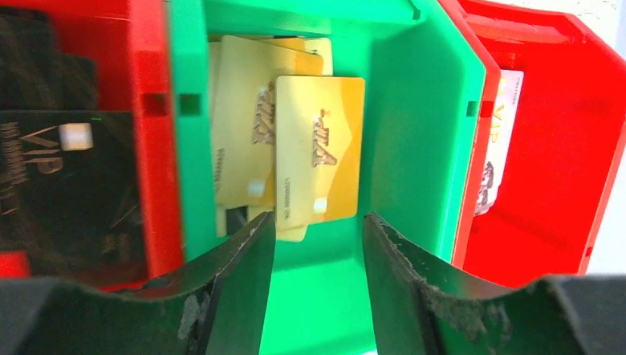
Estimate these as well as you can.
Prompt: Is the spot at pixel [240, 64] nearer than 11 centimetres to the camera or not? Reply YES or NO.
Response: NO

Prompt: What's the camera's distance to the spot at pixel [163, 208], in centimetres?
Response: 11.0 centimetres

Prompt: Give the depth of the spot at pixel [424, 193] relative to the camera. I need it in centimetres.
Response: 16.8 centimetres

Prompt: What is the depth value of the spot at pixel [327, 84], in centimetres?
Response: 19.1 centimetres

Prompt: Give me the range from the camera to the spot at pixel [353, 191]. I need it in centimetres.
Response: 21.6 centimetres

